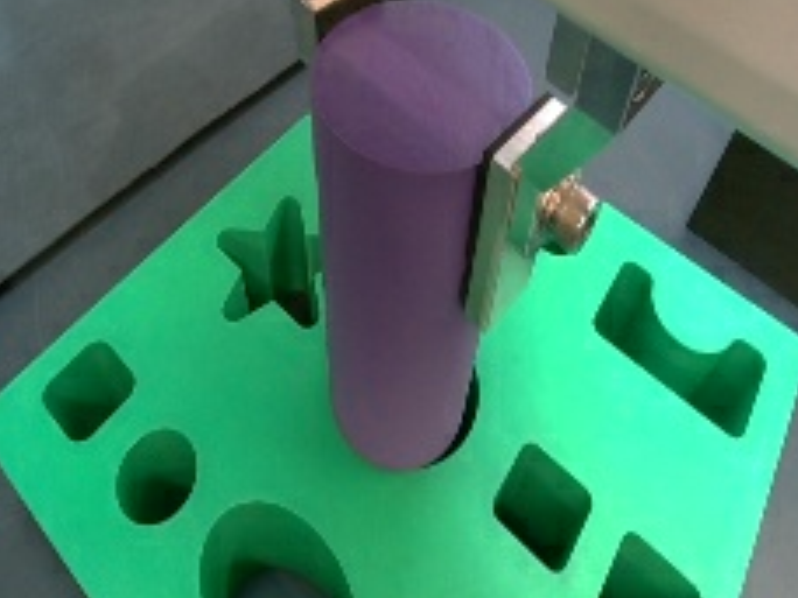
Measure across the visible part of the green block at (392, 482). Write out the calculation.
Physical size ≈ 25.4 cm
Opposite edges: (22, 377), (739, 581)
Size in the image = sqrt((739 - 22)^2 + (581 - 377)^2) = 745 px
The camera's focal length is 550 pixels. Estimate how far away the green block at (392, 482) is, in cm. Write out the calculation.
Distance = focal length * physical size / size in the image = 550 * 25.4 / 745 = 18.8 cm
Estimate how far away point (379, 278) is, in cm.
12.8
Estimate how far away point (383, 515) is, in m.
0.18
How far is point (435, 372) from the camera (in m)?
0.15
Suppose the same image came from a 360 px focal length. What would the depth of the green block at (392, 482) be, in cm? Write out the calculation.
Distance = focal length * physical size / size in the image = 360 * 25.4 / 745 = 12.3 cm
